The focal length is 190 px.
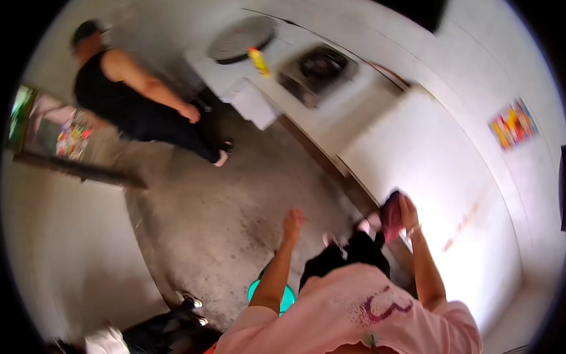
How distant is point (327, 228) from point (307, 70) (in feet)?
3.525

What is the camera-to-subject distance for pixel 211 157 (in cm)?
169.4

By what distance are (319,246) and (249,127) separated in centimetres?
119.7

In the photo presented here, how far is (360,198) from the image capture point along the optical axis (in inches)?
51.40

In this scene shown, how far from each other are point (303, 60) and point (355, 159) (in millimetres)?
625

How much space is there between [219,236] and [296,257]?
0.731 m

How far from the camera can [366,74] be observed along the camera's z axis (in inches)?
33.03

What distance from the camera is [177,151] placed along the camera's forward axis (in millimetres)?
1640

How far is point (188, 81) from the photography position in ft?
4.756

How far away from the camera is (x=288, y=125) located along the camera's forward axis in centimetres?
162.8

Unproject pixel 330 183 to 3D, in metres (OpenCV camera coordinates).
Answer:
(0.366, 0.045, 1.431)

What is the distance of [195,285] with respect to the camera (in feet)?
4.979

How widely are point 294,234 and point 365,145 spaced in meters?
0.414

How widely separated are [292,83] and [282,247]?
2.628ft

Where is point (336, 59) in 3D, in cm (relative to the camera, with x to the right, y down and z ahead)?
(27.5, -62.5, 83.0)

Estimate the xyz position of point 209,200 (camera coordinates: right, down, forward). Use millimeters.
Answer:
(-708, 219, 1700)

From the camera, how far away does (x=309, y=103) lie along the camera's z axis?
0.899 meters

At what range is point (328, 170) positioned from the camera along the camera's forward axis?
57.94 inches
